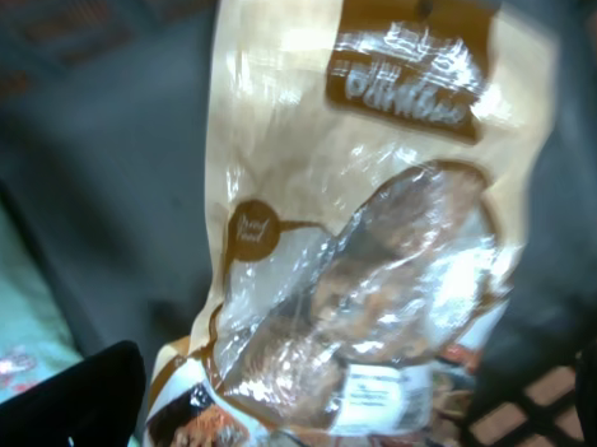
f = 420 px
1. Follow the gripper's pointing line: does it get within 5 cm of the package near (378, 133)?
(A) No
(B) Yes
(B) Yes
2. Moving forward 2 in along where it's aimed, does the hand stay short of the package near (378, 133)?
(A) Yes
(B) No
(A) Yes
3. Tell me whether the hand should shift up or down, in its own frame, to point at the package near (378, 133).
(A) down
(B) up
(B) up
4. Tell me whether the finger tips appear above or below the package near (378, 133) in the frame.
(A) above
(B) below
(B) below
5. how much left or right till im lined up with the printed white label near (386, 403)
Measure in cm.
1.6 cm to the right
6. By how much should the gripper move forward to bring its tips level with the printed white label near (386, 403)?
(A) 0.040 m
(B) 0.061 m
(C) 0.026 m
(B) 0.061 m
